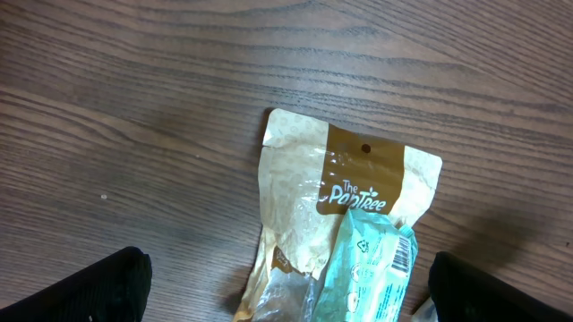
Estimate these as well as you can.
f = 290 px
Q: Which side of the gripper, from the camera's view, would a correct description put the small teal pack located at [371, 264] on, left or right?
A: Right
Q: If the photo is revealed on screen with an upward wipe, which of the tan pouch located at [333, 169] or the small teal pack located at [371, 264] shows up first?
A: The small teal pack
